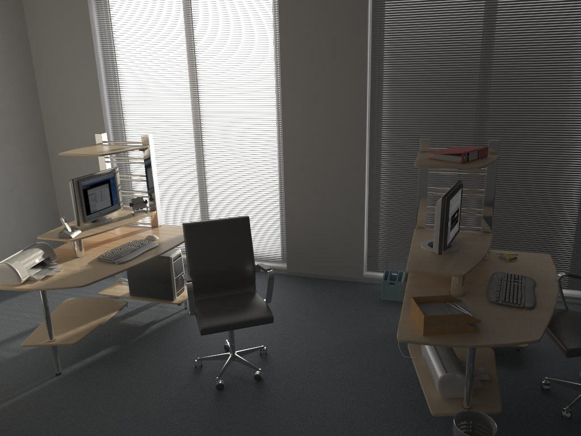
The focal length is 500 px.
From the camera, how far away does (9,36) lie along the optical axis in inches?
201

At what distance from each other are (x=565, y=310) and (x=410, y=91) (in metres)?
2.21

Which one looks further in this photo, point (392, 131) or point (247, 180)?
point (247, 180)

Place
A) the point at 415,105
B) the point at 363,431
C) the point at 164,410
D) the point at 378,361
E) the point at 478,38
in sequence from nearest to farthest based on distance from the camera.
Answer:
1. the point at 363,431
2. the point at 164,410
3. the point at 378,361
4. the point at 478,38
5. the point at 415,105

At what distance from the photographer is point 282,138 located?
15.9 ft

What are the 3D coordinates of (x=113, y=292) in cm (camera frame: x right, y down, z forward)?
(-164, 69, 464)

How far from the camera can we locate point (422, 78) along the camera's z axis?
439cm

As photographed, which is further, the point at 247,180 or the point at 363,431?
the point at 247,180

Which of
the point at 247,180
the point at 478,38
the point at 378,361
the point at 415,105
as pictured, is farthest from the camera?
the point at 247,180

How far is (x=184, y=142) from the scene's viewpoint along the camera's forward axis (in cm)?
538

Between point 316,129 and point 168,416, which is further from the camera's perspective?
point 316,129

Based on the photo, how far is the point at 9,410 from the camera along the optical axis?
10.8 feet

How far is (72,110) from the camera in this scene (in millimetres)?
5454

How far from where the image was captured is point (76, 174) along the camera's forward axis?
5.69 m

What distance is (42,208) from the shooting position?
568 cm

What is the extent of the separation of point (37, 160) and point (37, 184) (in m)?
0.27

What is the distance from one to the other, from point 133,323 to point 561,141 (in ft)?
13.0

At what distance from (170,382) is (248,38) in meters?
3.20

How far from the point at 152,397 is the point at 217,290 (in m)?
0.84

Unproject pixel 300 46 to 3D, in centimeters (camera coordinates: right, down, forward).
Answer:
(9, -155, 455)

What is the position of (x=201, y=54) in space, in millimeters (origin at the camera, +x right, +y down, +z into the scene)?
(-895, -1633, 5038)

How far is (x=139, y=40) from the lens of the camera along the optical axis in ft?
17.0

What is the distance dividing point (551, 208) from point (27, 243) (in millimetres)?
5291
